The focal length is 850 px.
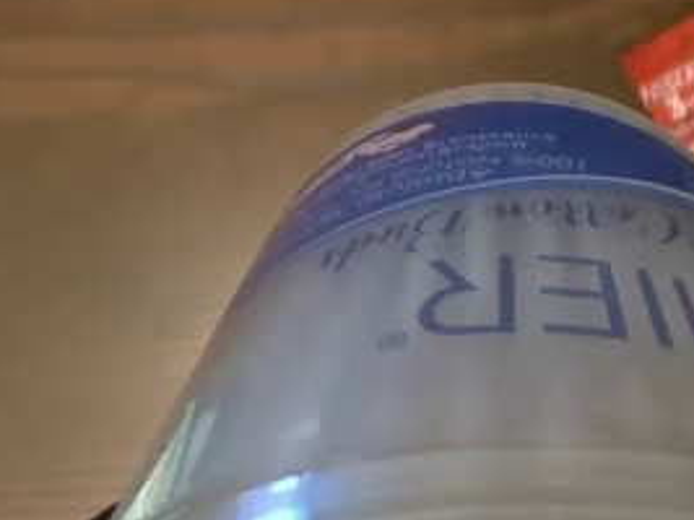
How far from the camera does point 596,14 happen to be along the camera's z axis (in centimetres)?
30.7

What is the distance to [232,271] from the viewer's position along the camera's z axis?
1.172 ft

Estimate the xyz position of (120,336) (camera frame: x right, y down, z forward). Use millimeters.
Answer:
(-90, 32, 372)

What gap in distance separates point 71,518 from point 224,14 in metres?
0.23

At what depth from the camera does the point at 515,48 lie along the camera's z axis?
316 mm

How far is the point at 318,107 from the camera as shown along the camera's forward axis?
1.098 ft

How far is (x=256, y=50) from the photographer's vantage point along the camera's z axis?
33.4 cm

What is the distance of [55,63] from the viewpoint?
1.144ft

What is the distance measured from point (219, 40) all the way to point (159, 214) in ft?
0.24

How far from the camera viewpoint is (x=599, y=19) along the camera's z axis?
0.31 meters

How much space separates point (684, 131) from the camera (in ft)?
1.00

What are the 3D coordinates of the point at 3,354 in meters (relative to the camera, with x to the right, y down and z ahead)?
(-0.138, 0.039, 0.383)

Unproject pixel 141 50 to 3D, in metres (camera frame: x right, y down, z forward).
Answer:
(-0.075, -0.079, 0.342)

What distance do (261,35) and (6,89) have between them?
0.331 feet

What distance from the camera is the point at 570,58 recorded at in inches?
12.32

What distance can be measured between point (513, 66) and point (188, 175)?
0.441 ft
